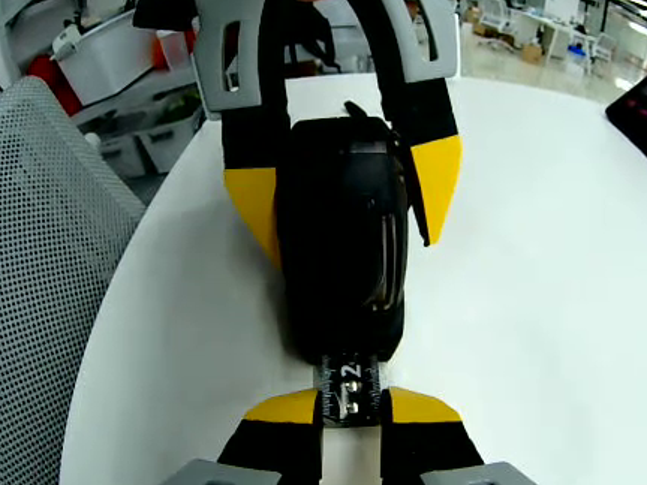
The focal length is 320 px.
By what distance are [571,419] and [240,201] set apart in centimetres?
18.3

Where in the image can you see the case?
[340,240]

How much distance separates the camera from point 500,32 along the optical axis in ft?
9.583

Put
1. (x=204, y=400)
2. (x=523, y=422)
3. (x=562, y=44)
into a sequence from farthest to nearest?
1. (x=562, y=44)
2. (x=204, y=400)
3. (x=523, y=422)

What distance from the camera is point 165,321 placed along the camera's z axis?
6.40 inches

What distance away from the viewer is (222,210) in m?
0.224

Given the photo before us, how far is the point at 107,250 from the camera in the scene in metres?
0.210

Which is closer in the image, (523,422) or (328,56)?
(523,422)

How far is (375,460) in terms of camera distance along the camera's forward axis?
0.355 feet

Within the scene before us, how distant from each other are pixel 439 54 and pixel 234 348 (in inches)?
6.24

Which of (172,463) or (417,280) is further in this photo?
(417,280)

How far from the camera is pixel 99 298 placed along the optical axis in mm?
197

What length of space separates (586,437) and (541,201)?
6.84 inches

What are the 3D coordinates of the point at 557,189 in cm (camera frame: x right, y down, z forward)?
(19.3, -4.3, 20.8)

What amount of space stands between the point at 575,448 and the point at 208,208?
27.3 cm

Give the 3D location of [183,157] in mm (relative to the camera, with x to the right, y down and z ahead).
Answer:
(-141, -83, 288)

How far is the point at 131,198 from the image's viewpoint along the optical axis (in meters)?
0.244

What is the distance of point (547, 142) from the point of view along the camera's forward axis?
25.7 centimetres
